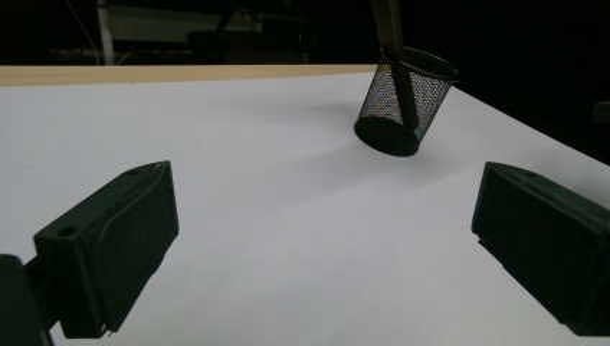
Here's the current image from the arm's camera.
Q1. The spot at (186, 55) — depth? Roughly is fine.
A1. about 191 cm

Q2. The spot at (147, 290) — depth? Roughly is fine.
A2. about 17 cm

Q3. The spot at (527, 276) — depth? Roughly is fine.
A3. about 8 cm

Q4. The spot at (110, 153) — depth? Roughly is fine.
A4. about 25 cm

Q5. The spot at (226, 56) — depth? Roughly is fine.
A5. about 108 cm

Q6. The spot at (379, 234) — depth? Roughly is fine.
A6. about 25 cm

